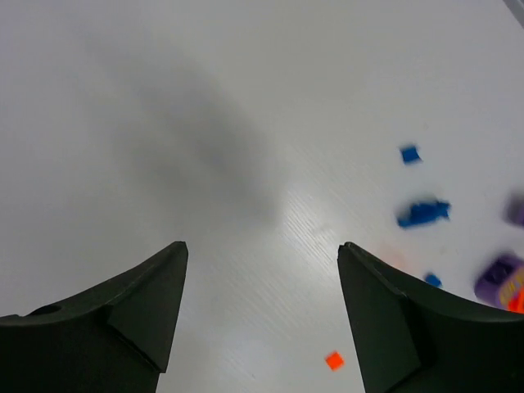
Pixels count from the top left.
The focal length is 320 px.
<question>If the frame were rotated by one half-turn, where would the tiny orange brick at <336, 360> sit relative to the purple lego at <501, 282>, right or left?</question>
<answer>right</answer>
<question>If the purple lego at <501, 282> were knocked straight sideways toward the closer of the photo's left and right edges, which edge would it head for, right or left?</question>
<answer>right</answer>
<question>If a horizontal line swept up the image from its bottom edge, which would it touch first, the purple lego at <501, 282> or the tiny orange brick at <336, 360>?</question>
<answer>the tiny orange brick</answer>
